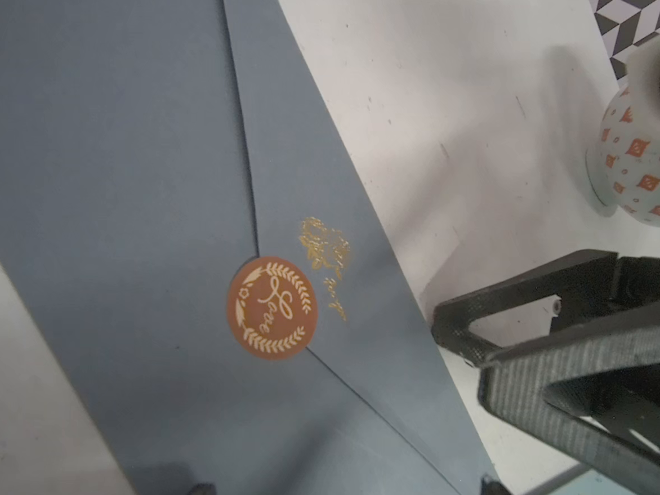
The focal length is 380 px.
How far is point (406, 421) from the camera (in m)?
0.15
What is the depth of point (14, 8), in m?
0.10
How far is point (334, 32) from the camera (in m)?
0.16
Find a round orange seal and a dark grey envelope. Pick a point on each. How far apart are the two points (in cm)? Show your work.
Round orange seal: at (271, 307), depth ≈ 12.3 cm
Dark grey envelope: at (107, 148), depth ≈ 10.4 cm
Gap in the image plane ≈ 6.0 cm
Depth gap = 12.3 − 10.4 = 1.9 cm
Total distance = √(gap in the image plane² + depth gap²) = √(6.0² + 1.9²) = 6.3 cm
